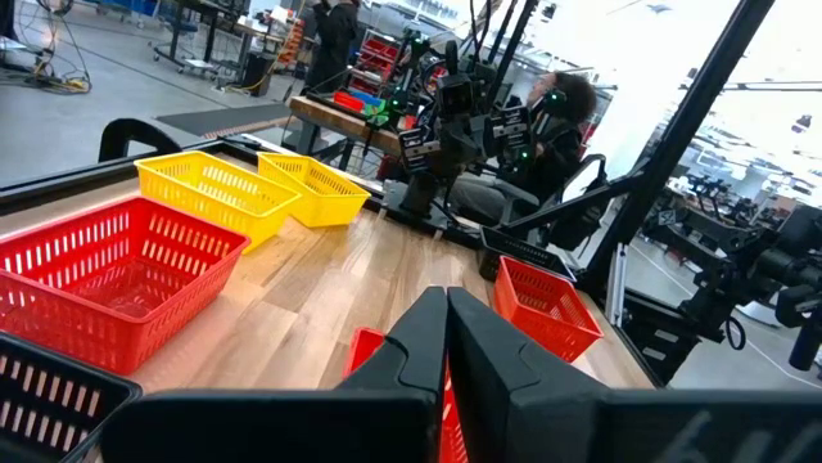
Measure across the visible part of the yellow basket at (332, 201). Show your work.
True span ~ 16.8 cm
Edge pixels: (258, 156), (352, 219)
Apparent span = sqrt((352 - 258)**2 + (219 - 156)**2) = 113 px
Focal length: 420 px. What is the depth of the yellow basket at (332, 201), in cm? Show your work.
Depth = focal length * true span / apparent span = 420 * 16.8 / 113 = 62.4 cm
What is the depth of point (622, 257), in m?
0.751
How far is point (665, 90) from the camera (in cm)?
381.0
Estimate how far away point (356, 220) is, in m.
0.701
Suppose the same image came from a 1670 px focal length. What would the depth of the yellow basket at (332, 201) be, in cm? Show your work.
Depth = focal length * true span / apparent span = 1670 * 16.8 / 113 = 248.3 cm
